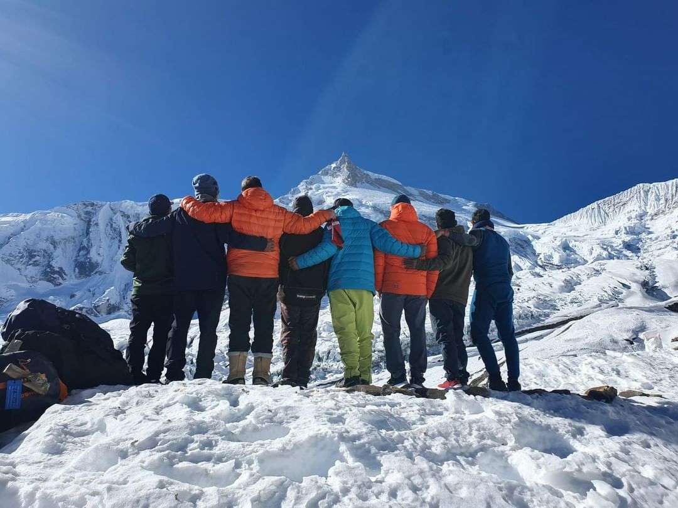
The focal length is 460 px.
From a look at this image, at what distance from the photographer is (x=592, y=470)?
331cm

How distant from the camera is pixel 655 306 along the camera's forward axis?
19547 millimetres

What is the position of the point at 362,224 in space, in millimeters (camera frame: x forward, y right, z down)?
(6242, 322, -400)

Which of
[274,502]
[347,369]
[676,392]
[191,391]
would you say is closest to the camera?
[274,502]

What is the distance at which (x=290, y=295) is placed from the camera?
603 cm

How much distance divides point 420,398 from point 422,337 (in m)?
1.67

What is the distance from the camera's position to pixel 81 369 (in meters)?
4.70

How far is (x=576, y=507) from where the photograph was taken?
2889mm

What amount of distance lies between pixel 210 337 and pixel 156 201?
6.92ft

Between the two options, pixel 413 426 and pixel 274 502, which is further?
pixel 413 426

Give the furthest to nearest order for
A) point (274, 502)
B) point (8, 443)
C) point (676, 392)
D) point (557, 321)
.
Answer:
point (557, 321) → point (676, 392) → point (8, 443) → point (274, 502)

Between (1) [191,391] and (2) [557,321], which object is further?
(2) [557,321]

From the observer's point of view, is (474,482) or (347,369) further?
(347,369)

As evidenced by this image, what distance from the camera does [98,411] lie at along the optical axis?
391cm

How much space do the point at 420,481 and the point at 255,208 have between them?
386cm

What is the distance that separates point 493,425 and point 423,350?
221 cm

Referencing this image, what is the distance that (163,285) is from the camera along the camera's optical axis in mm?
5984

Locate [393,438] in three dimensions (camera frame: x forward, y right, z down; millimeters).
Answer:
(3594, 433, 1453)

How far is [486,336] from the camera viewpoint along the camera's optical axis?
622 cm

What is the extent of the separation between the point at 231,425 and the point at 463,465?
179 cm

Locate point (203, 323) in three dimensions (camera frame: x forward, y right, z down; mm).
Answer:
(5699, -1692, 875)

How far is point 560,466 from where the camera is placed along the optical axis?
3297mm

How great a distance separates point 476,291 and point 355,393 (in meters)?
2.91
